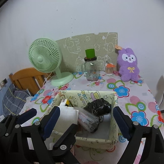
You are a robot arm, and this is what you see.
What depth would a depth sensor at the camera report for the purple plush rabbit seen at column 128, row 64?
37.9 cm

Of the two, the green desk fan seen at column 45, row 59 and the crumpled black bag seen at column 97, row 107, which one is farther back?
the green desk fan

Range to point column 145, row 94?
28.8 cm

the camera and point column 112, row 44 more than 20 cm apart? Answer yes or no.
yes

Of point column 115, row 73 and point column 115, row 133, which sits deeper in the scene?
point column 115, row 73

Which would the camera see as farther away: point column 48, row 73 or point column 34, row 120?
point column 48, row 73

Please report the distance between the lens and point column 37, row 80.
78.2 cm

